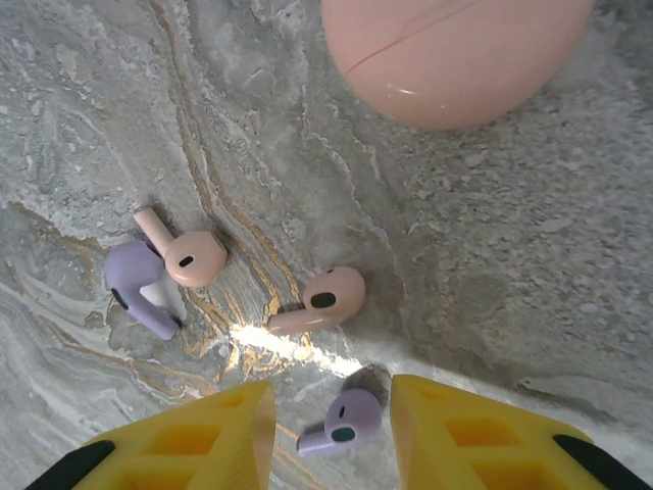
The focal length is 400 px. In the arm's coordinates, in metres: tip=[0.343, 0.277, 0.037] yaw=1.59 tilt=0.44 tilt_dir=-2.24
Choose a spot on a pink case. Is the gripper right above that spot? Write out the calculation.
Pink case: at (454, 56)
Where the gripper would land: (355, 360)
Offset right in the image ≈ 0.025 m
Offset up in the image ≈ 0.071 m
Image right, in the arm's axes = (cos(yaw), sin(yaw)) = (cos(1.59), sin(1.59)) = (-0.019, 1.000)
Image up, in the arm's axes = (-sin(yaw), cos(yaw)) = (-1.000, -0.019)
Move = offset right × image right + offset up × image up = 0.025 × (-0.019, 1.000) + 0.071 × (-1.000, -0.019) = (-0.071, 0.024) m
New position = tip + move = (0.343, 0.277) + (-0.071, 0.024) = (0.272, 0.301) m
Distance to move = √((-0.071)² + 0.024²) = 0.075 m
Lined up (within 0.02 m)? 0.075 ≥ 0.02, so no
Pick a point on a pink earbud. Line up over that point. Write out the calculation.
Pink earbud: at (324, 298)
Where the gripper would land: (355, 360)
Offset right in the image ≈ -0.003 m
Offset up in the image ≈ 0.022 m
Image right, in the arm's axes = (cos(yaw), sin(yaw)) = (cos(1.59), sin(1.59)) = (-0.019, 1.000)
Image up, in the arm's axes = (-sin(yaw), cos(yaw)) = (-1.000, -0.019)
Move = offset right × image right + offset up × image up = -0.003 × (-0.019, 1.000) + 0.022 × (-1.000, -0.019) = (-0.022, -0.003) m
New position = tip + move = (0.343, 0.277) + (-0.022, -0.003) = (0.321, 0.274) m
Distance to move = √((-0.022)² + (-0.003)²) = 0.022 m
Lined up already (within 0.02 m)? 0.022 ≥ 0.02, so no
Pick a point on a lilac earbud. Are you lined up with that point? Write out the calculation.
Lilac earbud: at (342, 423)
Where the gripper would land: (355, 360)
Offset right in the image ≈ 0.000 m
Offset up in the image ≈ -0.011 m
Image right, in the arm's axes = (cos(yaw), sin(yaw)) = (cos(1.59), sin(1.59)) = (-0.019, 1.000)
Image up, in the arm's axes = (-sin(yaw), cos(yaw)) = (-1.000, -0.019)
Move = offset right × image right + offset up × image up = 0.000 × (-0.019, 1.000) + (-0.011) × (-1.000, -0.019) = (0.011, 0.000) m
New position = tip + move = (0.343, 0.277) + (0.011, 0.000) = (0.354, 0.277) m
Distance to move = √(0.011² + 0.000²) = 0.011 m
Lined up (within 0.02 m)? 0.011 < 0.02, so yes
